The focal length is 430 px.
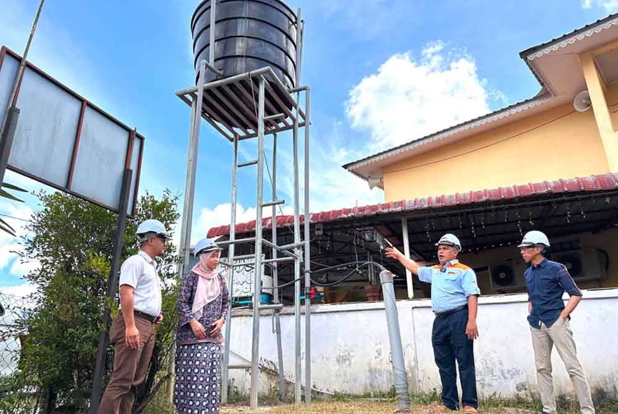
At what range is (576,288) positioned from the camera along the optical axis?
12.3 ft

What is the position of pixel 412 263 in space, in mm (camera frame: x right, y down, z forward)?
(1023, 559, 4203)

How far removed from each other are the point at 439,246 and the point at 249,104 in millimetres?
3139

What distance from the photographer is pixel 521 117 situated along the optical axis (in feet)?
30.4

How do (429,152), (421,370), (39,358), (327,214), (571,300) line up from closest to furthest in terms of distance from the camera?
(39,358) → (571,300) → (421,370) → (327,214) → (429,152)

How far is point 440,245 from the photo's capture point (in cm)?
399

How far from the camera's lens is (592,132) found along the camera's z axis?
834 centimetres

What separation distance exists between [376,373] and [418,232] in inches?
126

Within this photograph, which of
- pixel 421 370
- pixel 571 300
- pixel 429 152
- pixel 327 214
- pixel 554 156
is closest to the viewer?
pixel 571 300

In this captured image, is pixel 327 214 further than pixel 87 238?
Yes

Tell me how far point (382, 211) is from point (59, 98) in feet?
14.5

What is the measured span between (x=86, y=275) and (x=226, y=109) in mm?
3073

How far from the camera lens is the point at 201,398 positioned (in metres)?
3.01

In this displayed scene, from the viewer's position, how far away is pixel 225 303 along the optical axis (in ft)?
11.4

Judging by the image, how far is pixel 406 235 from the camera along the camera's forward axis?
647 cm

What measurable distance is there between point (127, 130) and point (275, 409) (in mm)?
3115

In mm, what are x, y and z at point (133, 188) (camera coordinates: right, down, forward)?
(-1570, -163, 3811)

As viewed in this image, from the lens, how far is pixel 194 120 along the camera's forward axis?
4.88 metres

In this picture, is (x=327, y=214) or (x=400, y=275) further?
(x=400, y=275)

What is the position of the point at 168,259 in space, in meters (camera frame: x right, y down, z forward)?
(-1.25, 0.46, 3.78)

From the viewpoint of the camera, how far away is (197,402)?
2986mm

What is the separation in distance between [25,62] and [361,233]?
237 inches

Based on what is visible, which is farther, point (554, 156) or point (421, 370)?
point (554, 156)
